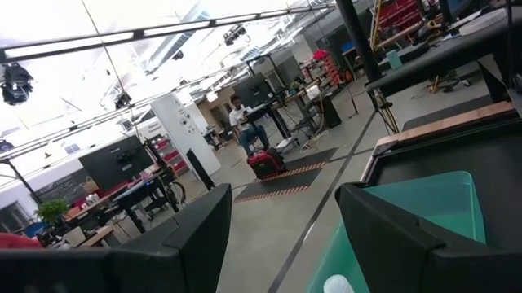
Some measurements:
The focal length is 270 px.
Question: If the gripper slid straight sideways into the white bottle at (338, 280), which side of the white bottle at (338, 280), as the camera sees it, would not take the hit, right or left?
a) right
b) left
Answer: a

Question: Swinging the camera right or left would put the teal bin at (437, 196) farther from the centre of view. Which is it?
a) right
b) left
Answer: b

